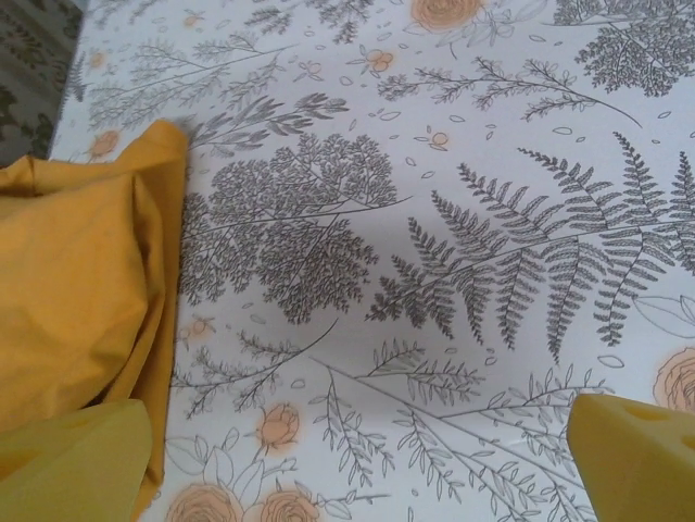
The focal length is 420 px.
Going straight from the mustard shirt at pixel <76, 284> to the spot at pixel <47, 143> covers 25.2cm.
The range from the camera to the spot at pixel <47, 143> is 36.9cm.
The distance between the lens and the mustard shirt at pixel <76, 284> is 19.5cm.
